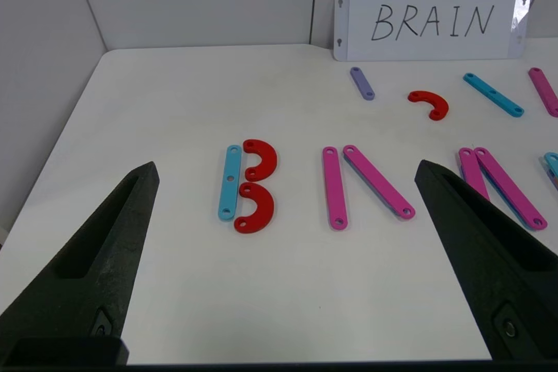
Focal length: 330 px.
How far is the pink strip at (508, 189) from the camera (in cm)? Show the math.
Physical span ≈ 12.0 cm
Endpoints: (475, 149), (542, 229)
Span in the image = √((542 − 475)² + (229 − 149)²) = 104 px
Distance = focal length × physical span / span in the image = 330 × 12.0 / 104 = 38.1 cm
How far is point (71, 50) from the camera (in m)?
0.537
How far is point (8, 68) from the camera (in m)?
0.411
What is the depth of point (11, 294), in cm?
34.0
